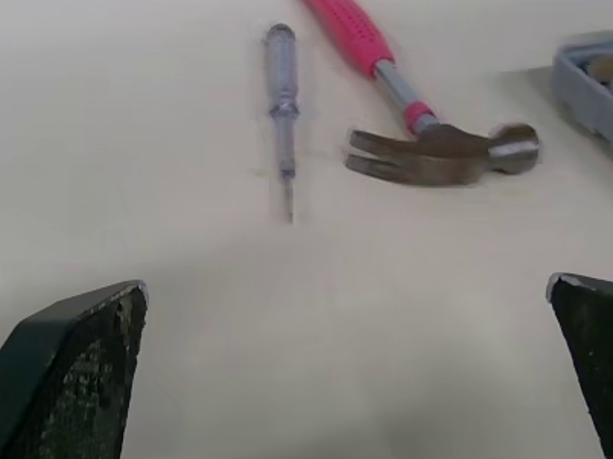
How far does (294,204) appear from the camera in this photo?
19.9cm

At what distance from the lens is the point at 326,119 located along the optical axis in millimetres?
234

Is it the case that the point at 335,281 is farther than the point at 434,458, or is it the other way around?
the point at 335,281

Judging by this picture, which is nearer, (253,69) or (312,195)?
(312,195)

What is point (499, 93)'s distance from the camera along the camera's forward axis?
0.847ft

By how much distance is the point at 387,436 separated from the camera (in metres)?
0.144

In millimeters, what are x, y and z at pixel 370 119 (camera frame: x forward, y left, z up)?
(237, -26, 43)

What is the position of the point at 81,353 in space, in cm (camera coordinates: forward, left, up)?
(7.3, 2.8, -1.5)

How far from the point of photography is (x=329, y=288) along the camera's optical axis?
176 millimetres

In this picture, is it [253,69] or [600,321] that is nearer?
[600,321]

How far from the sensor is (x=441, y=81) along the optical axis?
260mm

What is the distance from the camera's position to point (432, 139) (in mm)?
219

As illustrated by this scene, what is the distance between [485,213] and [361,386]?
85 millimetres

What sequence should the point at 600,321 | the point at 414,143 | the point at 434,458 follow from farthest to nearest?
the point at 414,143 > the point at 434,458 > the point at 600,321

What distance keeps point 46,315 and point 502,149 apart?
183mm

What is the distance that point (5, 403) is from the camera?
0.060m

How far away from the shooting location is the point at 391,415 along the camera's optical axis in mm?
149

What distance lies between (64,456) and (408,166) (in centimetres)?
16.9

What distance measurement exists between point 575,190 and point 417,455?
0.126 meters

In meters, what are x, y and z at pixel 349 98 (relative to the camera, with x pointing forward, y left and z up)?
(0.246, -0.018, 0.054)

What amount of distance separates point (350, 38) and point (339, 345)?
0.159 metres

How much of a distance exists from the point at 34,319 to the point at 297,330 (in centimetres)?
9.7

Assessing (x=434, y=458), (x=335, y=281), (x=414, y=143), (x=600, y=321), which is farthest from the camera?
(x=414, y=143)
